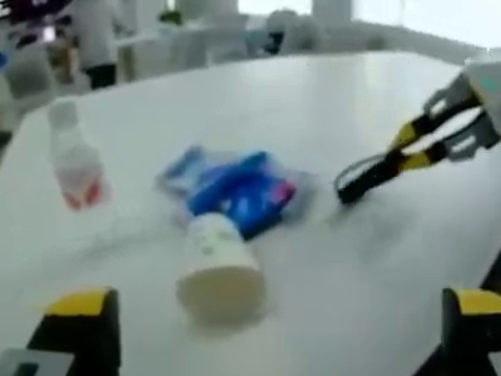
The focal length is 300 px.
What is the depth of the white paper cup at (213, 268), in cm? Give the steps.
Physical span: about 5.7 cm
Opposite edges: (188, 268), (258, 268)
Span in the image = 258 - 188 = 70 px
Distance = focal length * physical span / span in the image = 300 * 5.7 / 70 = 24.4 cm
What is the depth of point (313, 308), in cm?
25.1
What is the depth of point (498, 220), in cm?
34.4
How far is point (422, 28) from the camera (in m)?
2.27
